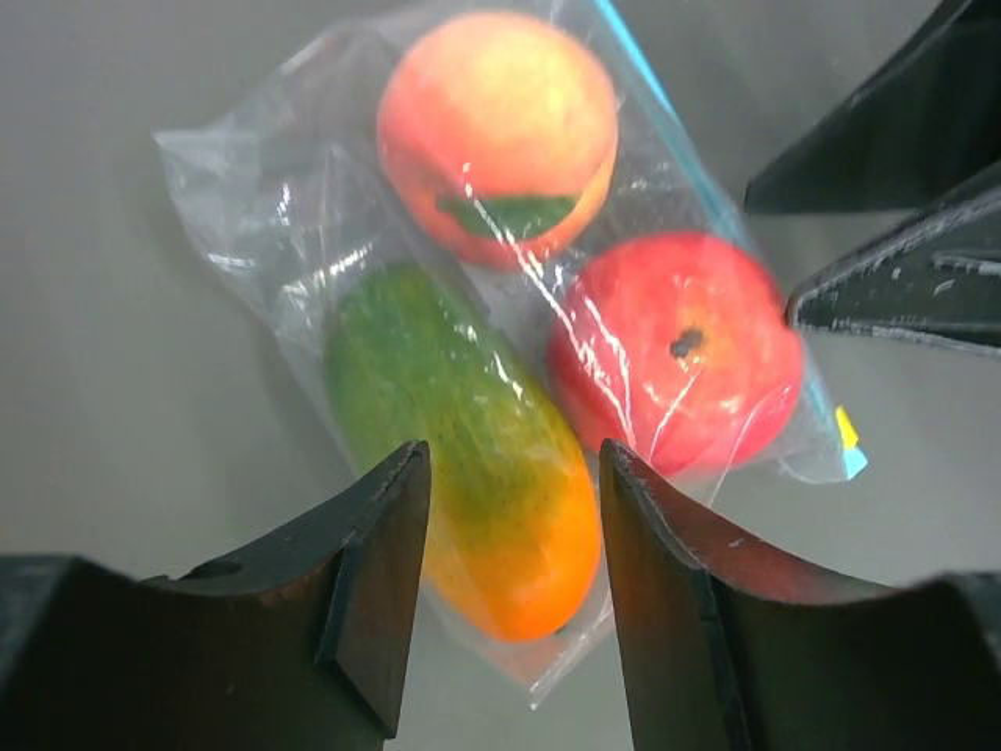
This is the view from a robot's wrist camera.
The real width of the red fruit at 676,355 is roughly 6.9 centimeters.
Straight-line distance, the red fruit at 676,355 to the bag at 466,215: 6.9 centimeters.
